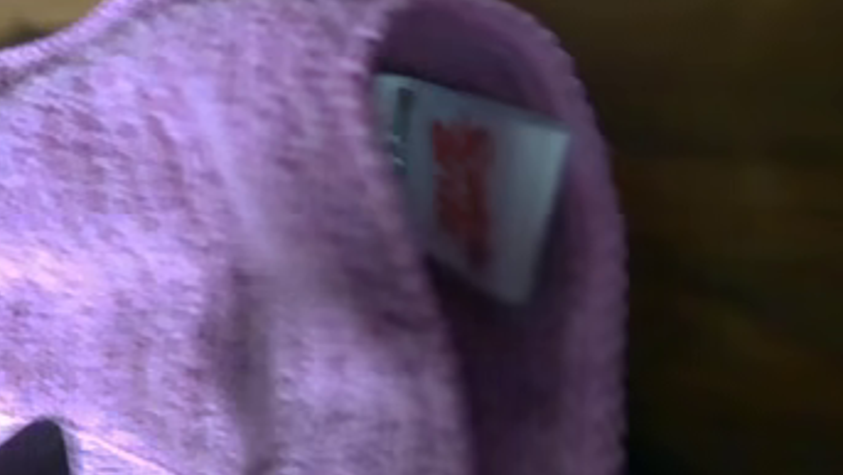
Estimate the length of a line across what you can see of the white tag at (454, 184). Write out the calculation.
Physical size ≈ 1.8 cm
Opposite edges: (435, 258), (477, 99)
Size in the image = √((477 - 435)² + (258 - 99)²) = 164 px
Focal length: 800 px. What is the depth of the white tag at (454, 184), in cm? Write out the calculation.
Distance from the camera = focal length · physical size / size in the image = 800 · 1.8 / 164 = 8.8 cm
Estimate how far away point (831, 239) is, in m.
0.08
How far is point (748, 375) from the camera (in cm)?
8.4
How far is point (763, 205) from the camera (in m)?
0.08
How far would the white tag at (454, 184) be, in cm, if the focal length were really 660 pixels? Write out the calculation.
Distance from the camera = focal length · physical size / size in the image = 660 · 1.8 / 164 = 7.2 cm
